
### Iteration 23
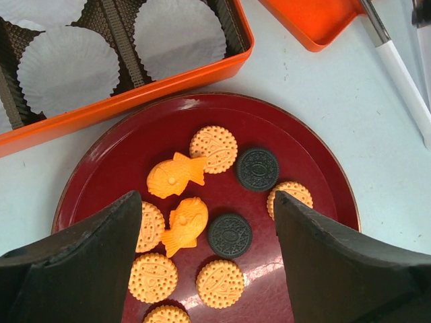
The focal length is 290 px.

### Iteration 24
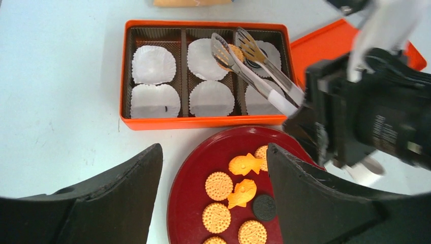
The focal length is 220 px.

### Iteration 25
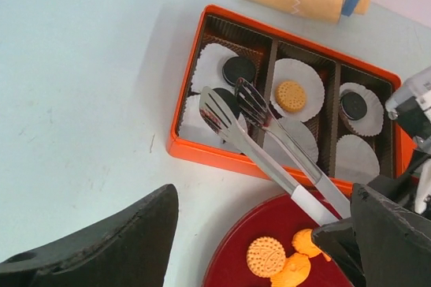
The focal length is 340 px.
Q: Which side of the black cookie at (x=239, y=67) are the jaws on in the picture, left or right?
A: right
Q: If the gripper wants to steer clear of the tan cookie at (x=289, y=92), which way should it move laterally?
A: left
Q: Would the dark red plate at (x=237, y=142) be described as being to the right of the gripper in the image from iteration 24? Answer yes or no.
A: yes
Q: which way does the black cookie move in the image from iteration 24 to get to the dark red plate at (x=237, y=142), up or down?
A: up
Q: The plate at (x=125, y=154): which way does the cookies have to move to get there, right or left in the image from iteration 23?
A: left
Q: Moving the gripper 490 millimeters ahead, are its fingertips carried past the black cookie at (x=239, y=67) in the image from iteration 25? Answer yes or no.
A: yes
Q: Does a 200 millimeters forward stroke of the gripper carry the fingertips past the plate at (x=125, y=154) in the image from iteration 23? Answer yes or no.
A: yes
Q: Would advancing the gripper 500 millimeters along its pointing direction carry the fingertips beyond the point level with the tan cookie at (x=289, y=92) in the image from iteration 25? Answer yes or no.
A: yes
